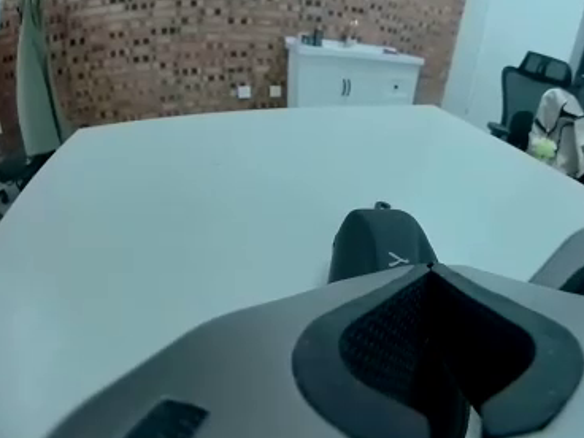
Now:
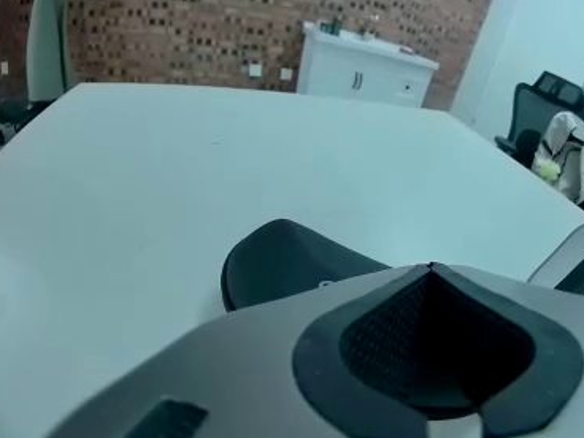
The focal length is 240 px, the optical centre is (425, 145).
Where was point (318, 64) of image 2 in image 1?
[304, 76]
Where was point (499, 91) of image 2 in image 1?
[486, 77]
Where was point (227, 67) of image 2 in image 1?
[216, 93]
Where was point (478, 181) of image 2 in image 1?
[469, 166]
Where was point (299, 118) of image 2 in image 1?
[291, 131]
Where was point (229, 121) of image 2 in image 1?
[225, 143]
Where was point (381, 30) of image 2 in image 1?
[363, 34]
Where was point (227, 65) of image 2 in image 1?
[216, 91]
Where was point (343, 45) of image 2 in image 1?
[327, 54]
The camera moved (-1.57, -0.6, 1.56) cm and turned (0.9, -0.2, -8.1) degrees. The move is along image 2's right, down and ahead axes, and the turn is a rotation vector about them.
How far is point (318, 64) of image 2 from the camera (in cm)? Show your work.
In image 1: (304, 76)
Lens distortion: too large to triangulate
Depth by eye ≈ 143.5 cm
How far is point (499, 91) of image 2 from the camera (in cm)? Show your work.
In image 1: (486, 77)
Lens distortion: small
Without the rotation = (486, 77) rotated by (-0.9, 0.2, 8.1) degrees = (495, 90)
Parallax in x = 495 - 499 = -4 px, too small to triangulate
Depth by eye ≈ 240.2 cm
